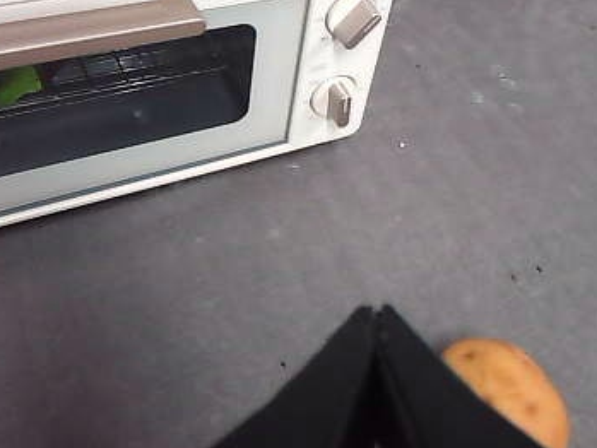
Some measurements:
farther from viewpoint the point at (x=433, y=406) vs the green cap @ (x=16, y=82) - The green cap @ (x=16, y=82).
farther from lens, the point at (x=276, y=219) or the point at (x=469, y=397) - The point at (x=276, y=219).
far object the point at (x=17, y=125) vs the point at (x=510, y=4) - The point at (x=510, y=4).
viewer distance to the point at (x=466, y=214) - 0.618m.
straight-line distance the point at (x=433, y=406) to the green cap @ (x=16, y=82) - 0.437m.
